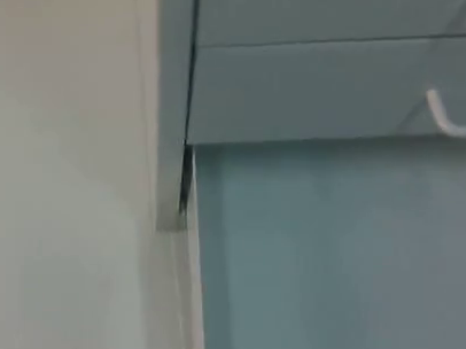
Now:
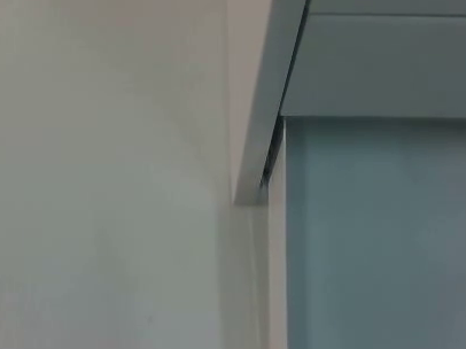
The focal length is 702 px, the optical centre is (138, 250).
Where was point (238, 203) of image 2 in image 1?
[160, 229]
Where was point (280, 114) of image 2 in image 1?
[187, 142]
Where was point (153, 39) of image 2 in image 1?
[68, 70]
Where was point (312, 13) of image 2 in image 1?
[202, 46]
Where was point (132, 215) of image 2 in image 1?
[54, 248]
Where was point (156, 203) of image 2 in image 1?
[78, 235]
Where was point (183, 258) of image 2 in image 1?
[106, 289]
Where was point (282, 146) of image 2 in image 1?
[193, 174]
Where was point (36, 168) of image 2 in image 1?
out of view
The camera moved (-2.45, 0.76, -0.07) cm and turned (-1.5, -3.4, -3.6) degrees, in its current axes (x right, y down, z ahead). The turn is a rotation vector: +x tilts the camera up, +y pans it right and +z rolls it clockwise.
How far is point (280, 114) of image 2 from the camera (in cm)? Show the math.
Same point in image 1: (187, 142)
Lens distortion: small
With the camera's turn undone = (187, 142) rotated by (1.5, 3.4, 3.6) degrees = (237, 127)
Disparity in x = 237 - 280 = -43 px
Pixels from centre = 237 - 138 = 99 px
Depth = (focal length * move right - pixels from centre * move ahead) / disparity = (702 * (-2.45) - 99 * (-0.07)) / (-43) = (-1719.9 - (-6.93)) / (-43) = -1712.97 / (-43) = 39.8 cm
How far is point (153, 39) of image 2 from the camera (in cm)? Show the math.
Same point in image 1: (68, 70)
Lens distortion: small
With the camera's turn undone = (68, 70) rotated by (1.5, 3.4, 3.6) degrees = (122, 48)
Disparity in x = 122 - 153 = -31 px
Pixels from centre = 122 - 138 = -16 px
Depth = (focal length * move right - pixels from centre * move ahead) / disparity = (702 * (-2.45) - (-16) * (-0.07)) / (-31) = (-1719.9 - 1.12) / (-31) = -1721.02 / (-31) = 55.5 cm
